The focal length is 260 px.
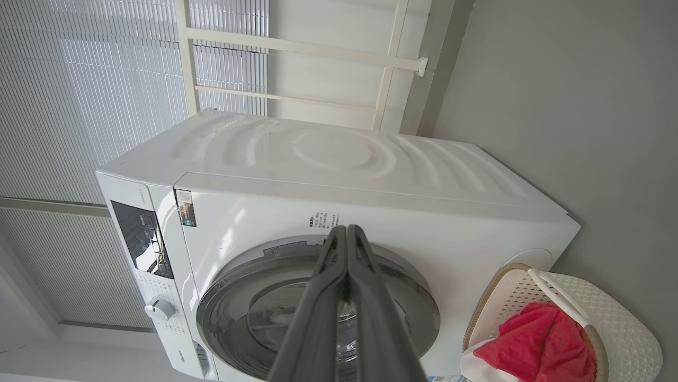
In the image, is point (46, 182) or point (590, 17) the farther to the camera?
point (46, 182)

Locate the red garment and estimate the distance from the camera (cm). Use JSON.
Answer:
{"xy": [534, 344], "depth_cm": 44.1}

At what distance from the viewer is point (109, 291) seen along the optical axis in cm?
189.9

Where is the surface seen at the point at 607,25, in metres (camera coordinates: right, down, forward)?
(0.505, -0.349, 0.449)

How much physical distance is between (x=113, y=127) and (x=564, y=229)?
6.355ft

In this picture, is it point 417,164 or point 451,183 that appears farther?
point 417,164

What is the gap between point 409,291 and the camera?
1.527 feet

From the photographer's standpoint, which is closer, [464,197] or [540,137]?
[464,197]

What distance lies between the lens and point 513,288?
50.2 centimetres

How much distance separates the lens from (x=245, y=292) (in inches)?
18.87

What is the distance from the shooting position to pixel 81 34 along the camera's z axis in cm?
115.0

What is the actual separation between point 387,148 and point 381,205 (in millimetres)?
314

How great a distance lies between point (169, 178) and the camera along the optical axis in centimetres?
41.2

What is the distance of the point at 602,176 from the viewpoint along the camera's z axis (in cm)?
45.0

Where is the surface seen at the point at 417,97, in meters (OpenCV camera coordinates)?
(0.373, -0.537, 1.210)

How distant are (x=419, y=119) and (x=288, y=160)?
0.86 metres

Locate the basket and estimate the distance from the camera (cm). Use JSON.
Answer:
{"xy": [625, 329], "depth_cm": 32.2}

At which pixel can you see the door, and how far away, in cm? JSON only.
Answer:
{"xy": [412, 313], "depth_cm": 50.0}

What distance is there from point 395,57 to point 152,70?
1171 millimetres

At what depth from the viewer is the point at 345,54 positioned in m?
1.17
